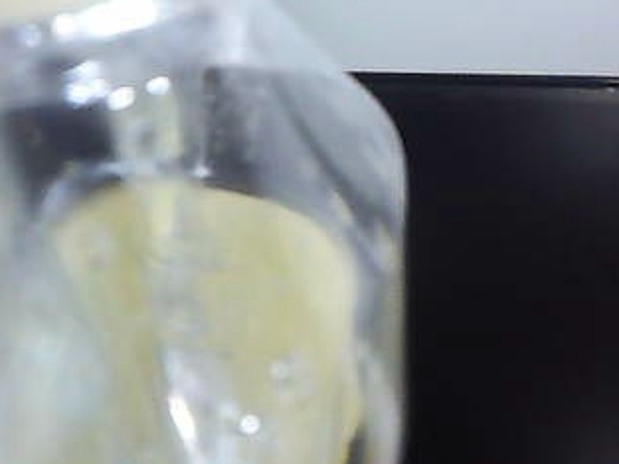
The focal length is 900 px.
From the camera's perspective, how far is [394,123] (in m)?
0.231

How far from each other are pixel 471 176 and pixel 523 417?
59mm

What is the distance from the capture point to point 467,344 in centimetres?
22.7

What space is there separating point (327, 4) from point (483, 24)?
0.055 m

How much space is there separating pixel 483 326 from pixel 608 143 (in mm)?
53

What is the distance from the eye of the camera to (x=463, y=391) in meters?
0.226

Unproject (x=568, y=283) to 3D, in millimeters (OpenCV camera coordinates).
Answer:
(61, 12, 224)

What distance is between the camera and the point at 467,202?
0.749 ft

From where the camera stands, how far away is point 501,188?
0.746ft

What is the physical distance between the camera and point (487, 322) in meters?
0.226

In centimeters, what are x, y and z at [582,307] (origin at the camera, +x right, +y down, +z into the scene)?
(6.4, 1.8, 22.4)

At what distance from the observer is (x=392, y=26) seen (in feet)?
1.077

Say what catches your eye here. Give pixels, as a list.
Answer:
- bottle (28, 326)

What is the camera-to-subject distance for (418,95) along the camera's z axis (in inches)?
9.13
